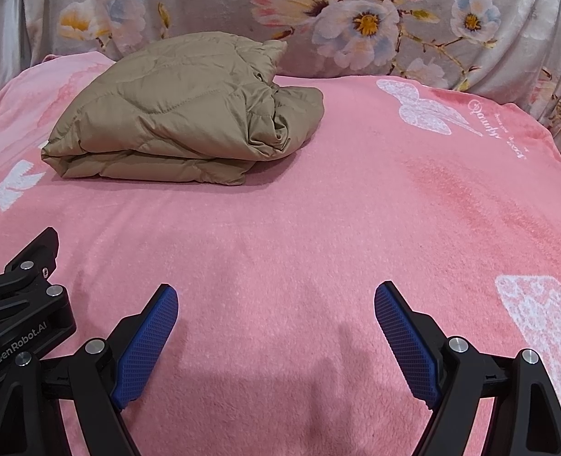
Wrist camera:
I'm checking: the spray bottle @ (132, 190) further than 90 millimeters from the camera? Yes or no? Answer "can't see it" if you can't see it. can't see it
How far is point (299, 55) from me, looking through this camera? 568 millimeters
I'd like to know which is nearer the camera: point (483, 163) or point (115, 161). Point (115, 161)
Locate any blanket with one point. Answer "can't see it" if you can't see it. (412, 203)
